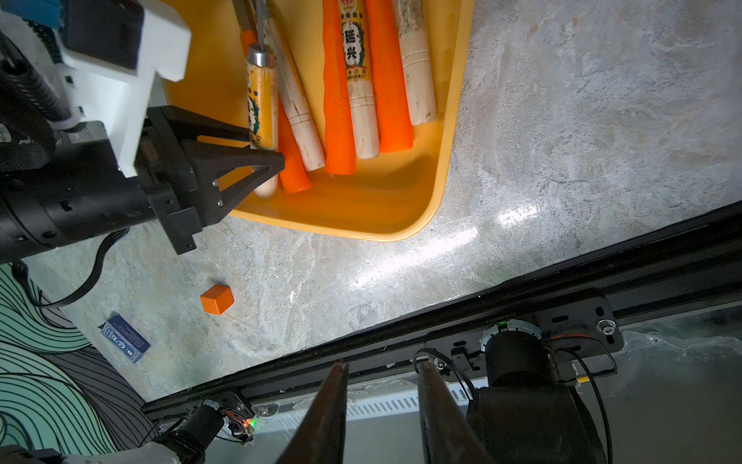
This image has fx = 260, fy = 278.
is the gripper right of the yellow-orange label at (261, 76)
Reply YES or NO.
YES
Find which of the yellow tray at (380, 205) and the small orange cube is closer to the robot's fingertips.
yellow tray
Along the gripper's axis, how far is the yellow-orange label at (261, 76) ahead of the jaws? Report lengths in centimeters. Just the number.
17.3
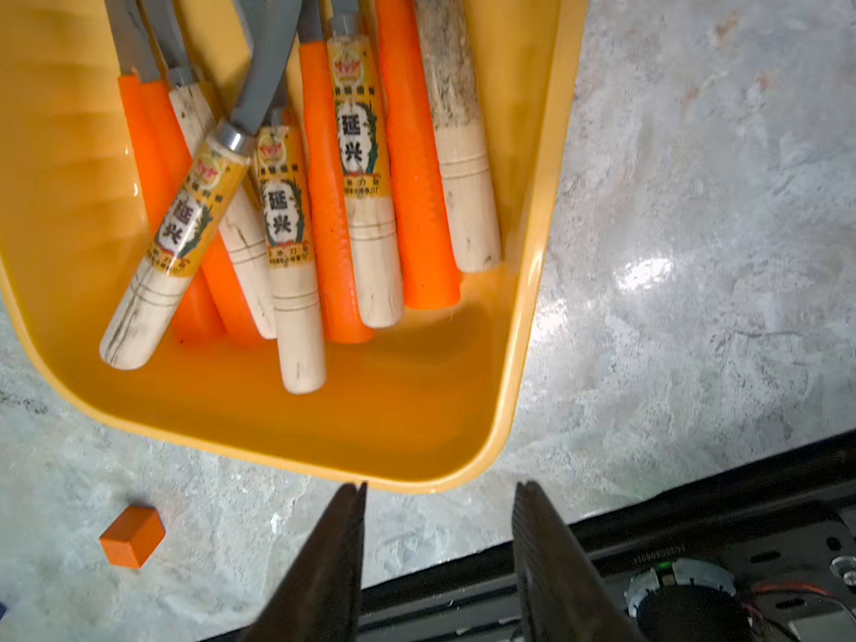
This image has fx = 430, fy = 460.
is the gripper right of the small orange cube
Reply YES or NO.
YES
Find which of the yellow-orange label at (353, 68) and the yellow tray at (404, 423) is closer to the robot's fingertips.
yellow tray
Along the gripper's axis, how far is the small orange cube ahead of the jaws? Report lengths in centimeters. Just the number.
15.1
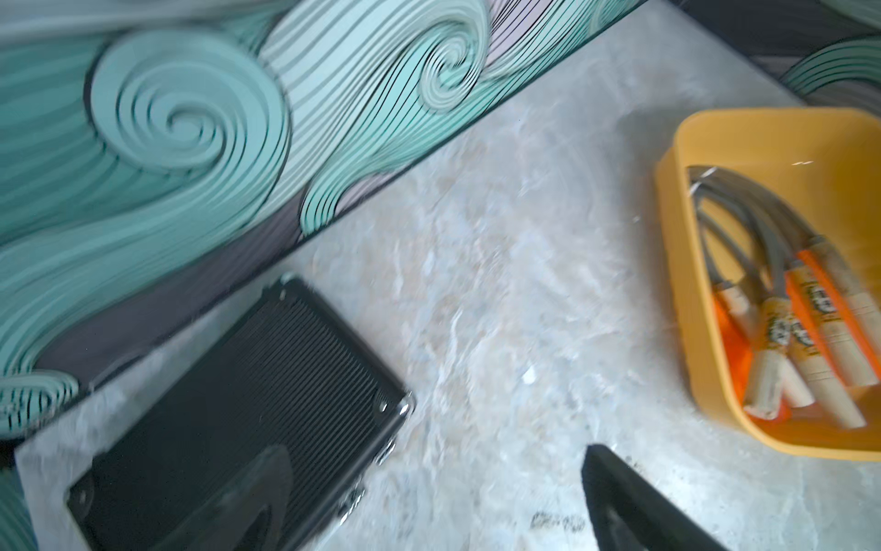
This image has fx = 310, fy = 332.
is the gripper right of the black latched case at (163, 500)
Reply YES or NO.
YES
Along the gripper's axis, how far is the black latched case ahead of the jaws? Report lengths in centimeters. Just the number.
11.3
